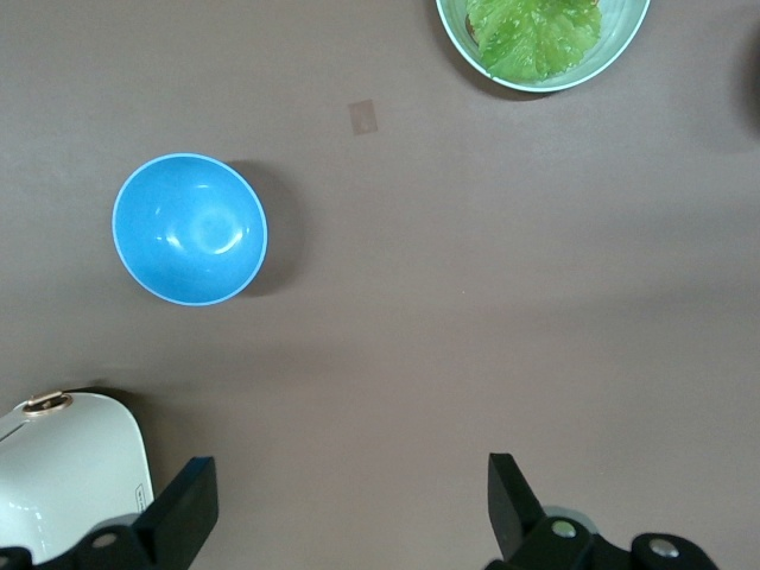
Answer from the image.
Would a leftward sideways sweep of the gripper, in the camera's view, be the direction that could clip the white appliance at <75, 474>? Yes.
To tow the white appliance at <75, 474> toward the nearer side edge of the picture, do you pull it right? No.
